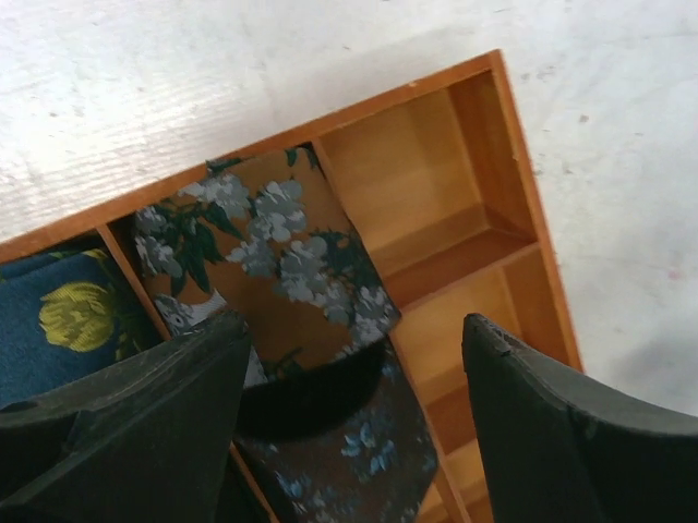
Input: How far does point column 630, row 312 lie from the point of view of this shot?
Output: 30cm
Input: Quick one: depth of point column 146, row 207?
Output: 15cm
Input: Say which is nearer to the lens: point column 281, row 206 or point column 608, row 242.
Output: point column 281, row 206
